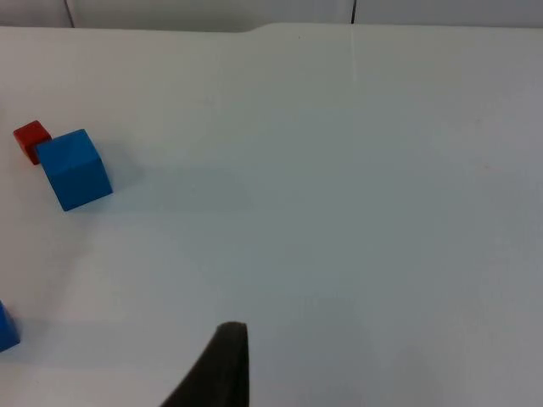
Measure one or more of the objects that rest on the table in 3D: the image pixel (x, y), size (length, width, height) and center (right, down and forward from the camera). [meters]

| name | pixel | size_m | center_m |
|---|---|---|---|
| blue cube | [75, 171] | [0.049, 0.048, 0.050] | [-0.189, -0.029, 0.504] |

